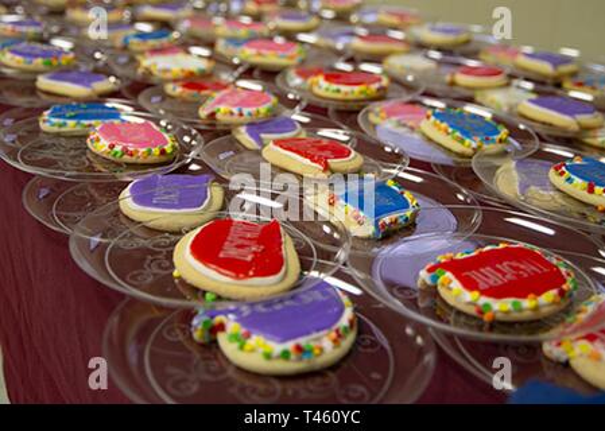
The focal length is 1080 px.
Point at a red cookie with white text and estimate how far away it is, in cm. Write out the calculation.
Position in the image: (501, 283)
Edges: (419, 278), (576, 287)
Span in the image = √((576 - 419)² + (287 - 278)²) = 157 px
Real span ≈ 9.0 cm
Distance = focal length × real span / span in the image = 1080 × 9.0 / 157 = 61.9 cm
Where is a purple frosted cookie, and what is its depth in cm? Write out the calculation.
Position in the image: (77, 84)
Edges: (37, 81), (119, 85)
Span in the image = √((119 - 37)² + (85 - 81)²) = 82 px
Real span ≈ 7.3 cm
Distance = focal length × real span / span in the image = 1080 × 7.3 / 82 = 96.1 cm
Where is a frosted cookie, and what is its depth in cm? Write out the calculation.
Position in the image: (283, 332)
Edges: (194, 338), (356, 325)
Span in the image = √((356 - 194)² + (338 - 325)²) = 163 px
Real span ≈ 8.8 cm
Distance = focal length × real span / span in the image = 1080 × 8.8 / 163 = 58.3 cm
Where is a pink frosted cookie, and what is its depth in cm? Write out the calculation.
Position in the image: (132, 143)
Edges: (88, 139), (177, 147)
Span in the image = √((177 - 88)² + (147 - 139)²) = 89 px
Real span ≈ 6.6 cm
Distance = focal length × real span / span in the image = 1080 × 6.6 / 89 = 80.1 cm
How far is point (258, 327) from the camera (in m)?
0.581
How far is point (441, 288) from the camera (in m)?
0.624
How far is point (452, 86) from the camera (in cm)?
104.9
